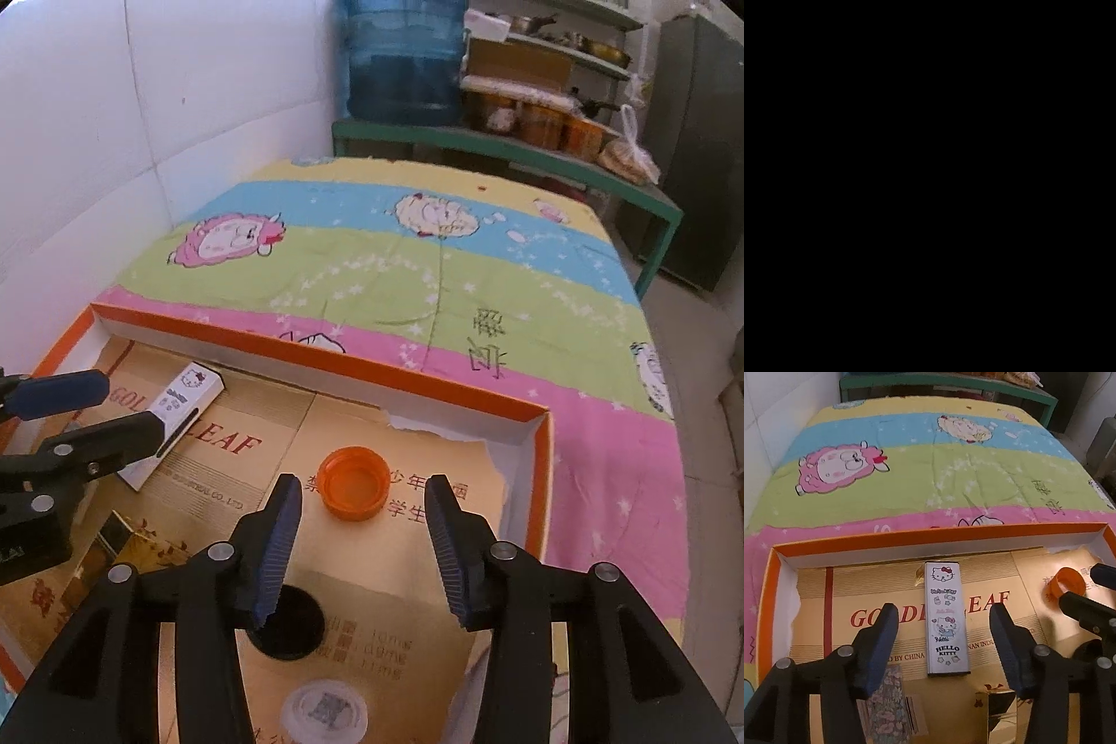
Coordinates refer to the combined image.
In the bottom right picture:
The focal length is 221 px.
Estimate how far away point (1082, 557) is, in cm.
18.9
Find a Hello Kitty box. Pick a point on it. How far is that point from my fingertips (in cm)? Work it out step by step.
Where the fingertips would meet: at (944, 608), depth ≈ 13.1 cm
Hello Kitty box: at (947, 617), depth ≈ 13.1 cm
Forward = object depth - fingertip depth = 13.1 - 13.1 = 0.0 cm
Right of the fingertips ≈ 0.1 cm
Down from the fingertips ≈ 0.6 cm
Total distance = sqrt(forward^2 + right^2 + down^2) = sqrt(0.0^2 + 0.1^2 + 0.6^2) = 0.6 cm
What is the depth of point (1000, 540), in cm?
16.9
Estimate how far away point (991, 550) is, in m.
0.176
